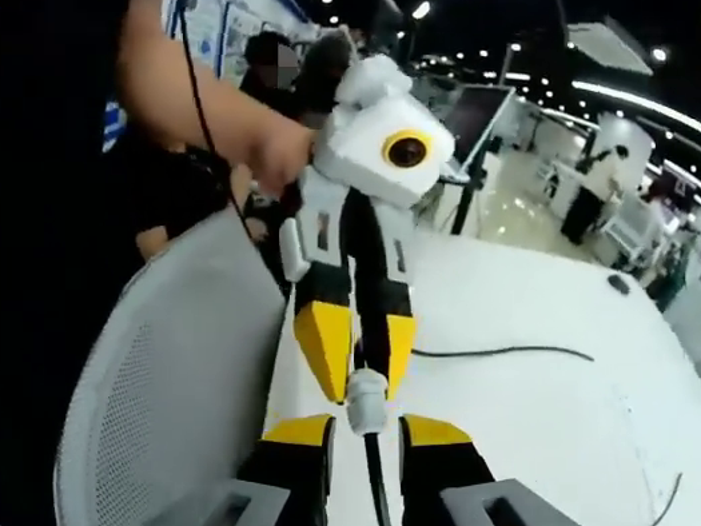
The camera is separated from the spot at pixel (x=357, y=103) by 151 mm.
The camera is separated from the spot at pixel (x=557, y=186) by 3243 mm.
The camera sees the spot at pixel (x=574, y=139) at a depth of 3685 mm.
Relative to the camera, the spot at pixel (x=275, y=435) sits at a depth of 79 mm.
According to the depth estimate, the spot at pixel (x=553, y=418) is 278 mm from the camera.
